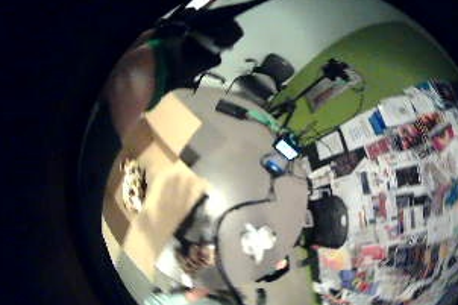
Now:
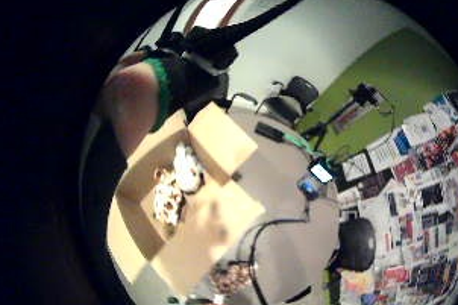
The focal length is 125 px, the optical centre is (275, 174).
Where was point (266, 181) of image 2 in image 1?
[226, 159]
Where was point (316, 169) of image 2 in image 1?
[280, 145]
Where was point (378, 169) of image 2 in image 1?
[351, 147]
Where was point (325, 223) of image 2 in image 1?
[292, 201]
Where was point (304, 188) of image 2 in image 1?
[268, 166]
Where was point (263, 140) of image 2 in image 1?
[226, 118]
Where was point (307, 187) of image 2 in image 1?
[271, 164]
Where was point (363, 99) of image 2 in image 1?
[334, 74]
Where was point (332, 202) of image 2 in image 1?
[299, 179]
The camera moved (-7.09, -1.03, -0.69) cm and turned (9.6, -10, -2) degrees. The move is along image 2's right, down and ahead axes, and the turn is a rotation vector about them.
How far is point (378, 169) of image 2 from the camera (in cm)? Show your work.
In image 1: (351, 147)
Lens distortion: too large to triangulate
Depth ≈ 86.7 cm
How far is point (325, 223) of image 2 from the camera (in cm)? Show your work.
In image 1: (292, 201)
Lens distortion: too large to triangulate
Depth ≈ 57.6 cm
